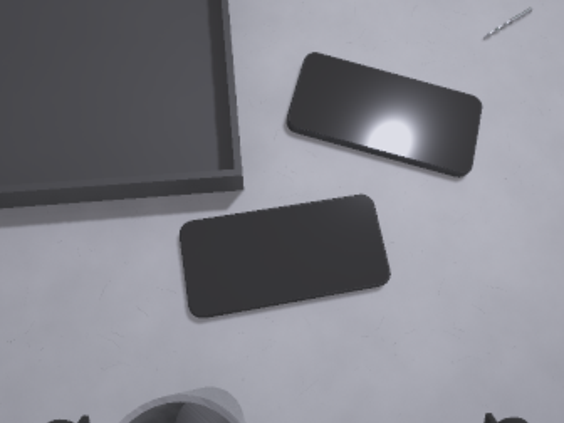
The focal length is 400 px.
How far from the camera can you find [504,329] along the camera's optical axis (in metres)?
0.295

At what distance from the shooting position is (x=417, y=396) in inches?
10.95

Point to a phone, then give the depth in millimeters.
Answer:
(282, 255), 295 millimeters

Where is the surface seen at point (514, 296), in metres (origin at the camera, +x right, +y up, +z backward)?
(0.178, -0.065, -0.302)

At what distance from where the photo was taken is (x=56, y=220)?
0.994 ft

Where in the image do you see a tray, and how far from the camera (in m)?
(10, 61), 0.336 m

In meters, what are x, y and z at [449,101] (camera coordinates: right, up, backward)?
(0.139, 0.090, -0.339)

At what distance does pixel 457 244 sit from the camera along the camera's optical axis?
0.312 meters

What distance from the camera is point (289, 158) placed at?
0.326m

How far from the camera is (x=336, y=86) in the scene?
13.29 inches

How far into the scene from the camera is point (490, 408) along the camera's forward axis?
0.912ft

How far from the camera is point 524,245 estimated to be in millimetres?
314
